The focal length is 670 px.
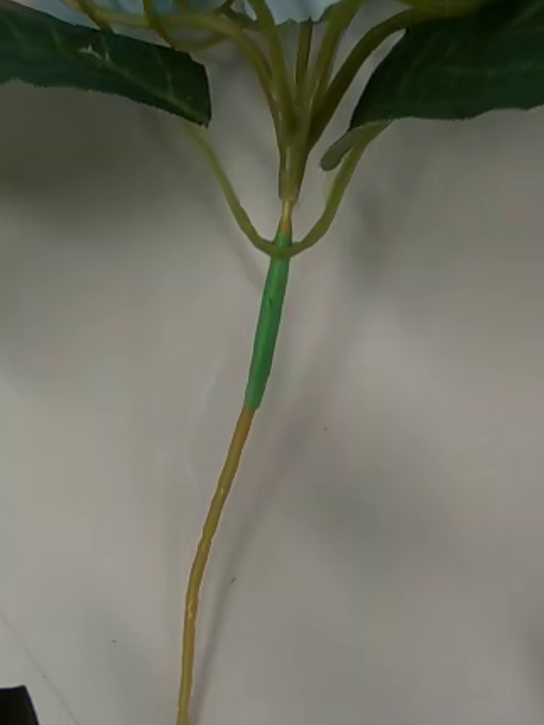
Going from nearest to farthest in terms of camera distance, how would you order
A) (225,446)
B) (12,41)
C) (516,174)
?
(12,41) → (516,174) → (225,446)

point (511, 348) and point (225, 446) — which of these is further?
point (225, 446)

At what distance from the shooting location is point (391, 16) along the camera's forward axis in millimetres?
124

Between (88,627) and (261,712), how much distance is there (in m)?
0.049

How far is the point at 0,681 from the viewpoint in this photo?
184 mm

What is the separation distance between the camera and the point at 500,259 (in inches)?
5.06

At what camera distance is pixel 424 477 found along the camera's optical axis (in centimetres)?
13.9

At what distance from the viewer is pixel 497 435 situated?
13.3 cm

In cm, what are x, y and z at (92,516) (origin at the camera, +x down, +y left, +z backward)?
(3.8, 4.5, -16.7)

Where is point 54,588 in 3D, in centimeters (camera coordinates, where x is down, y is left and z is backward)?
(5.9, 5.6, -17.4)

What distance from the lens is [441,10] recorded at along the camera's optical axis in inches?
4.11

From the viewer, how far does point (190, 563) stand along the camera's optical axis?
160 mm

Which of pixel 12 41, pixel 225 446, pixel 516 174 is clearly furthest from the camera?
pixel 225 446

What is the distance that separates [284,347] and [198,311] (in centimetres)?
2.2

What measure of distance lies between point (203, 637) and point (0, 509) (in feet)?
0.207

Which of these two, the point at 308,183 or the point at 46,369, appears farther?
the point at 46,369

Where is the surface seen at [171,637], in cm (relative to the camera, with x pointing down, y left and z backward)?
(6.9, 2.5, -16.4)

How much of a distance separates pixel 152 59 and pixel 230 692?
0.460 feet

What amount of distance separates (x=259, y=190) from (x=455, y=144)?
4.1cm

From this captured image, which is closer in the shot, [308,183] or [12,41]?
[12,41]

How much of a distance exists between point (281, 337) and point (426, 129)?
2.03 inches

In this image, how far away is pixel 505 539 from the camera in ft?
0.442

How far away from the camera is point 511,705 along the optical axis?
0.455 ft
